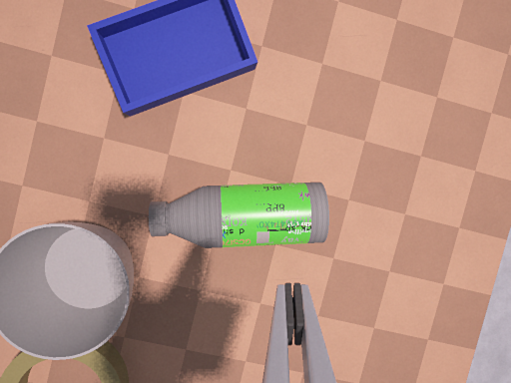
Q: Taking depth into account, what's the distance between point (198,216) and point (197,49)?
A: 151 mm
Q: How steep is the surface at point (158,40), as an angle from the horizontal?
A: 0°
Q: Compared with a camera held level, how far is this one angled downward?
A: 83°
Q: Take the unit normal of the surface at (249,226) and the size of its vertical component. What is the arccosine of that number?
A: 13°
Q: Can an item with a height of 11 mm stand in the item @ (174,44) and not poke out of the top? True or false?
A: true
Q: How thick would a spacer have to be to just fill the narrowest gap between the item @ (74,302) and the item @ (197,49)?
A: 96 mm
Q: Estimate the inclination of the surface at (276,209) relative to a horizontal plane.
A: 15°
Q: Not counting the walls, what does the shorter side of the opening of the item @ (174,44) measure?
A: 64 mm
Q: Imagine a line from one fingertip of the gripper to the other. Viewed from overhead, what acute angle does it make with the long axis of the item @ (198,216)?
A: 1°
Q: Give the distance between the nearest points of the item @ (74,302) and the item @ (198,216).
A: 23 mm
